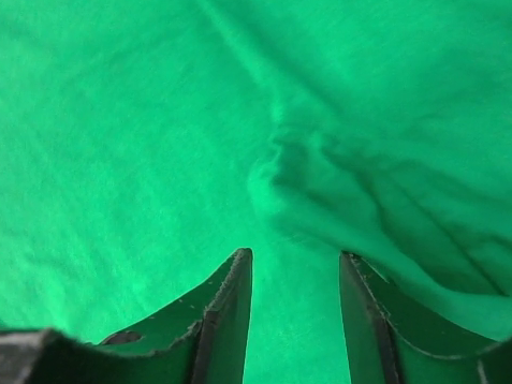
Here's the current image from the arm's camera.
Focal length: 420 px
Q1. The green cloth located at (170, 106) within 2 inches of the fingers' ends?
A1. No

